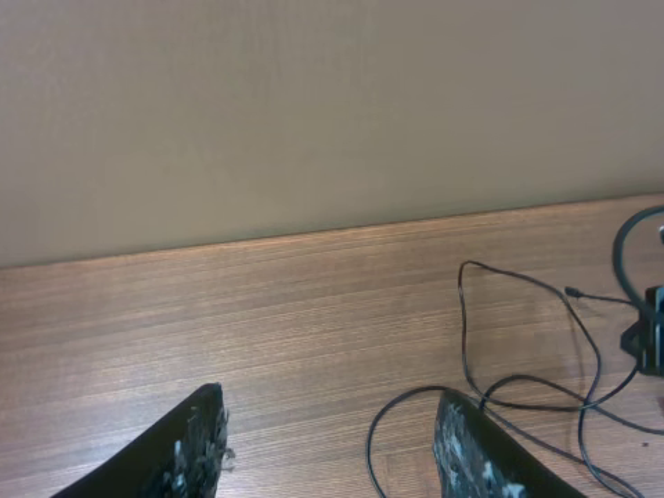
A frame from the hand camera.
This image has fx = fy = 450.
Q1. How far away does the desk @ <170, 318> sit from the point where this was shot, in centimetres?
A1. 53 centimetres

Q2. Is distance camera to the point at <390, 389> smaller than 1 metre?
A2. yes

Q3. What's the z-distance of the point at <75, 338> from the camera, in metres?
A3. 0.53 metres

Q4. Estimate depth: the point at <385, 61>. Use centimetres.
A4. 42 centimetres

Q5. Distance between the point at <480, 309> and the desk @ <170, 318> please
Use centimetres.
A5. 36 centimetres

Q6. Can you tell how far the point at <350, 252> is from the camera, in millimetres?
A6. 574 millimetres

